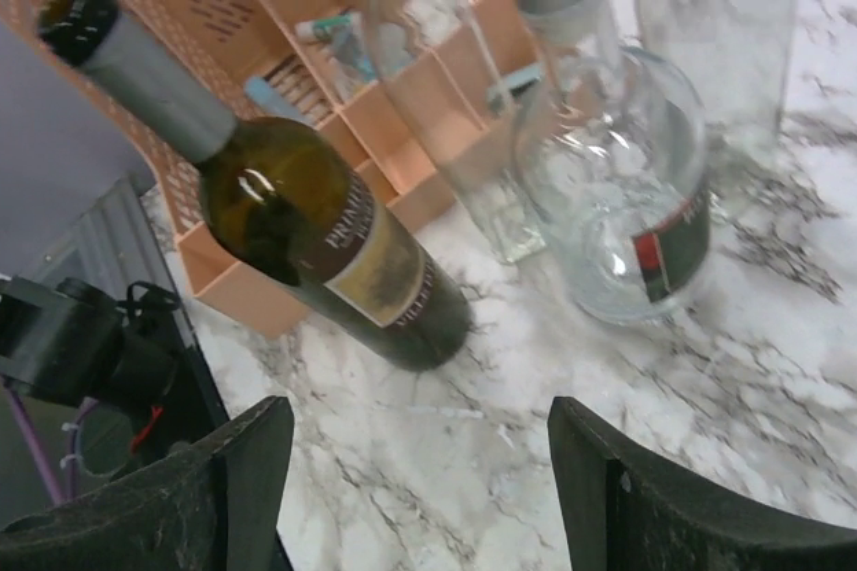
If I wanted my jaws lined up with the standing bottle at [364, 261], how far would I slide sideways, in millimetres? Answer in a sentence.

The off-center distance of the standing bottle at [364, 261] from the gripper centerline is 35 mm left.

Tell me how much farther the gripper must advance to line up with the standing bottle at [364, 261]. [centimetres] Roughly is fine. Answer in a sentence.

Counting only the direction the gripper points, the standing bottle at [364, 261] is ahead of the jaw tips by 14 cm.

